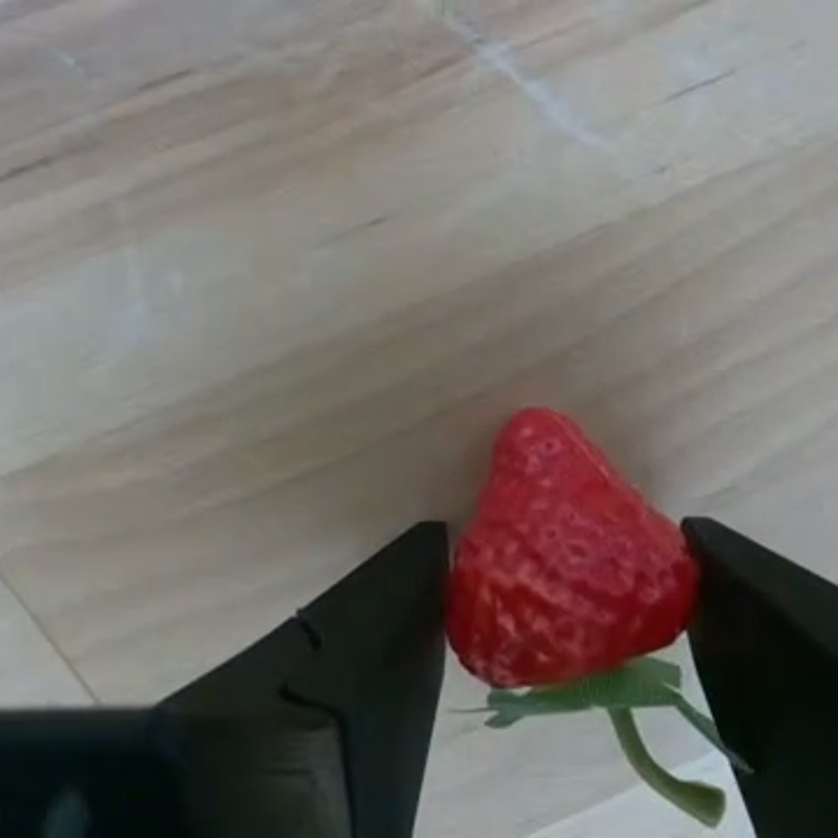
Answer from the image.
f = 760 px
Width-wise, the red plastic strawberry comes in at 0.030 metres.
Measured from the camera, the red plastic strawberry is 0.087 metres away.
